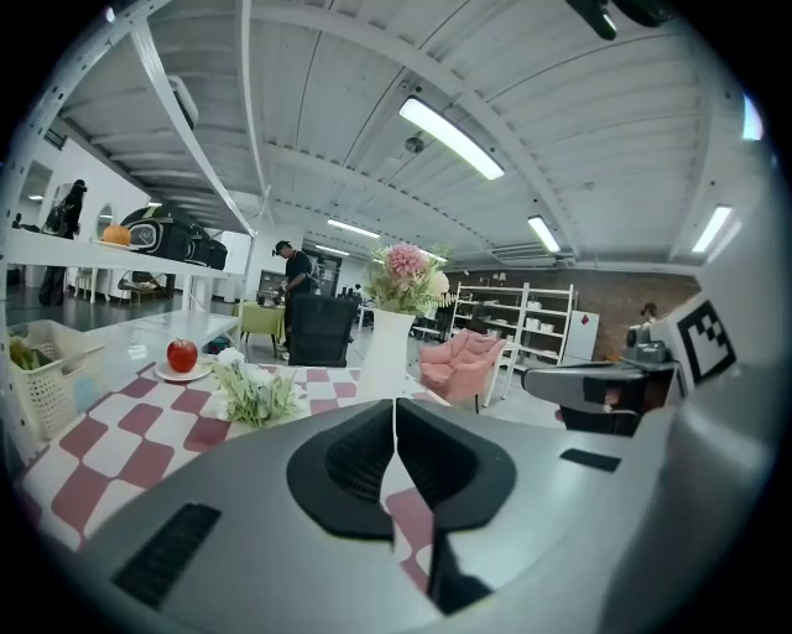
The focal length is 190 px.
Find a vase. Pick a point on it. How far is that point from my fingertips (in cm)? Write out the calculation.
Where the fingertips would meet: at (406, 396), depth: about 11.0 cm
Vase: at (384, 373), depth: about 31.7 cm
Ahead = object depth - fingertip depth = 31.7 - 11.0 = 20.7 cm
Right of the fingertips: about -2.4 cm
Down from the fingertips: about 5.6 cm
Total distance = sqrt(ahead^2 + right^2 + down^2) = sqrt(20.7^2 + (-2.4)^2 + 5.6^2) = 21.6 cm
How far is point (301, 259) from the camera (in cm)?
235.6
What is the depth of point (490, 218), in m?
2.968
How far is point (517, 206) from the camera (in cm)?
236.5
